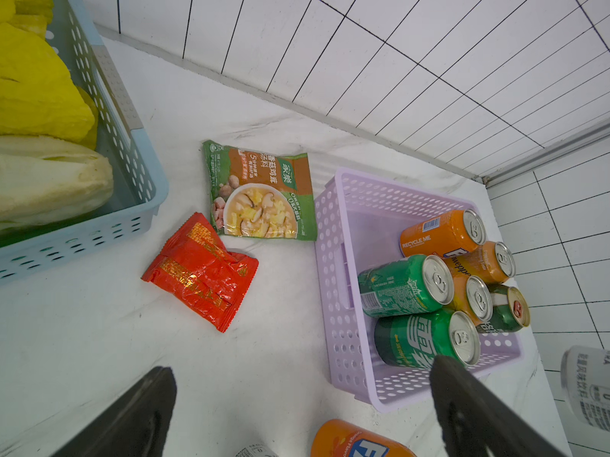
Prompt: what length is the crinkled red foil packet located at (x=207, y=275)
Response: 9.8cm or so.

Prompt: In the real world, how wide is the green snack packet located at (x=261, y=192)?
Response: My estimate is 14.3cm.

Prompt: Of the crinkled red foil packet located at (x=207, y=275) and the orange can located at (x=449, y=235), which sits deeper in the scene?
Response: The orange can is further.

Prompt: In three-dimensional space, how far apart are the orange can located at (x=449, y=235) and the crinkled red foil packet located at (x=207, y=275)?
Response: Just about 34.0cm.

